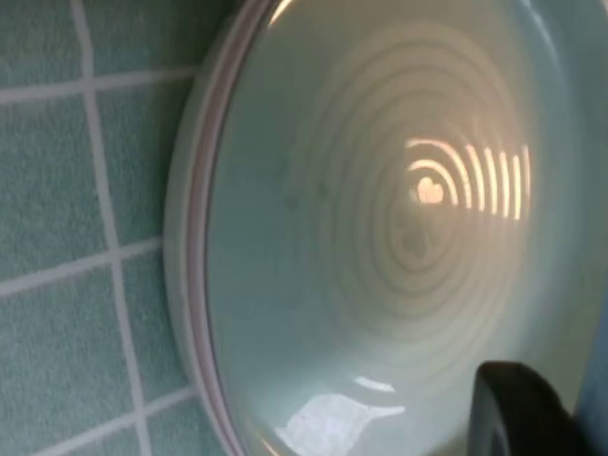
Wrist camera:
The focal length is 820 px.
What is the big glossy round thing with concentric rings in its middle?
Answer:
It is a plate or shallow dish.
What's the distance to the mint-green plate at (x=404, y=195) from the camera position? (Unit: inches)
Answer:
11.2 in
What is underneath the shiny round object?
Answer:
A green surface with pale grid lines
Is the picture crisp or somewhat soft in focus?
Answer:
It is somewhat soft and blurry.
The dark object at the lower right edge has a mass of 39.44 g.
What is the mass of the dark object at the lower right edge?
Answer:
Its mass is 39.44 g.
